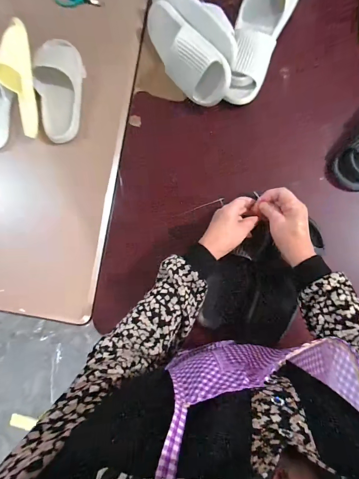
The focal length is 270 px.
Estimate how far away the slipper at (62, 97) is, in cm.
66.4
